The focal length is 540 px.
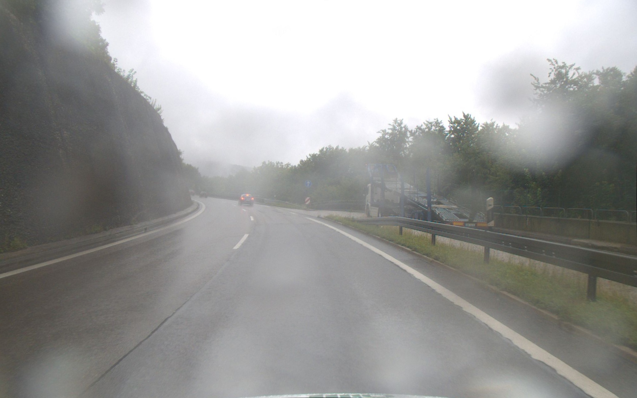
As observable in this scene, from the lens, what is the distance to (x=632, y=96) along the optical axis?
23.5 m

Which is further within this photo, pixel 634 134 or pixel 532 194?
pixel 532 194

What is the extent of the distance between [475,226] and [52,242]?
740 inches

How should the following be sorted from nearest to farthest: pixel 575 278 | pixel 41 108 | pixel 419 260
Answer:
pixel 575 278 → pixel 419 260 → pixel 41 108

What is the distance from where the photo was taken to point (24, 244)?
14115 mm

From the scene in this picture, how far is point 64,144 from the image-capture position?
18.8m

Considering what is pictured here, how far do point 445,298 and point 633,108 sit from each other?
19802 millimetres

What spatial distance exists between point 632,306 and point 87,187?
18451 mm

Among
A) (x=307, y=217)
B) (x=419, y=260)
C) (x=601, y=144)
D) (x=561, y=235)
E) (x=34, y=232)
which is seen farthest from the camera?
(x=307, y=217)

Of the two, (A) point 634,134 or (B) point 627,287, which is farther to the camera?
(A) point 634,134

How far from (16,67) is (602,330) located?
17566 millimetres

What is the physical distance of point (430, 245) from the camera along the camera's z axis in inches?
590

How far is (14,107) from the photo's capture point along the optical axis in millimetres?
15943

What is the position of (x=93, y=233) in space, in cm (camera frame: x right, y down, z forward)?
(-820, 130, 1911)

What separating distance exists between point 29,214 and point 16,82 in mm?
4273

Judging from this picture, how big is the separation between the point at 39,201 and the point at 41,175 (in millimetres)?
913

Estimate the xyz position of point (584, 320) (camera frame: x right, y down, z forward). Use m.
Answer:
(2.97, 1.36, 6.10)

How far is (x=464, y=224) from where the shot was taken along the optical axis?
26154 mm

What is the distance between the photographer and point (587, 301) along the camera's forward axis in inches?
266

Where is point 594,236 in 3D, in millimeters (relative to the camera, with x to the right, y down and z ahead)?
(10317, 1485, 20444)

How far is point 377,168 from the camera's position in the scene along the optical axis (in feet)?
145

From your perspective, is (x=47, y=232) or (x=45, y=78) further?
(x=45, y=78)

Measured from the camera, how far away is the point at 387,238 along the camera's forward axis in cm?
1801
